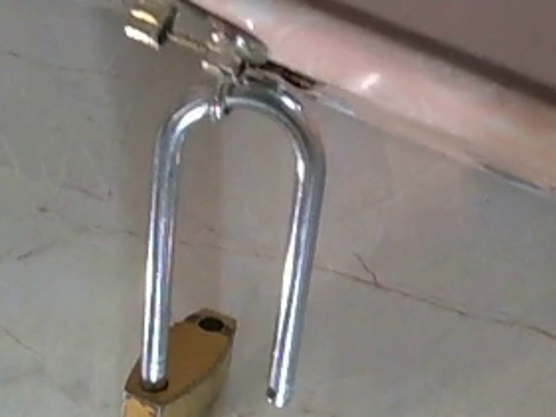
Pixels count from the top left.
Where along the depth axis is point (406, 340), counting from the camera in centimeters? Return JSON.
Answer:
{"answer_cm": 15.0}
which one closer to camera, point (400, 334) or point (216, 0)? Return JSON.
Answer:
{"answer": "point (216, 0)"}
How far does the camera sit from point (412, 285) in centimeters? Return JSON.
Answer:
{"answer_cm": 15.0}
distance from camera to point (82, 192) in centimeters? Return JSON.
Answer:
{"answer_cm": 17.1}
